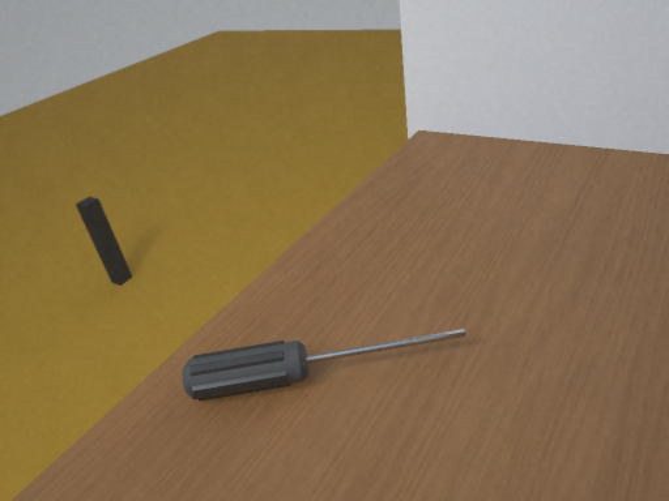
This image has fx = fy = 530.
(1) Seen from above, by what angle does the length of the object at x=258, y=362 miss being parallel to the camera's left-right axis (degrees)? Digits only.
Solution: 6
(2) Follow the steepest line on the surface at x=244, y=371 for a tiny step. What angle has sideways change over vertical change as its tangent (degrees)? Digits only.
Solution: 36
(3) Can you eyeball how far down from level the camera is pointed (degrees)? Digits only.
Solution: 34
